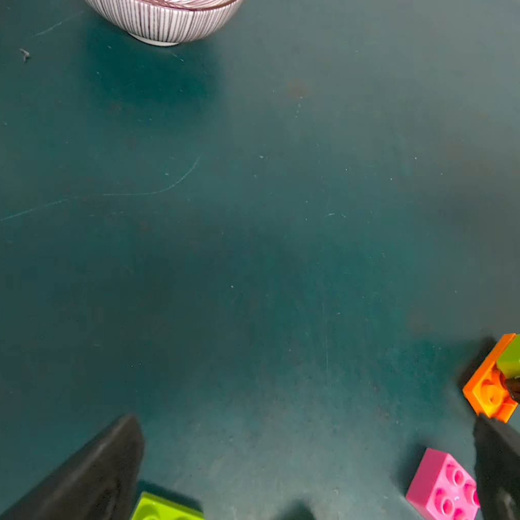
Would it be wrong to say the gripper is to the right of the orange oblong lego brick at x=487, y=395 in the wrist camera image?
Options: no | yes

yes

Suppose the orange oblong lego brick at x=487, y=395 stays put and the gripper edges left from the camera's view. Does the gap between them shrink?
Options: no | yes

no

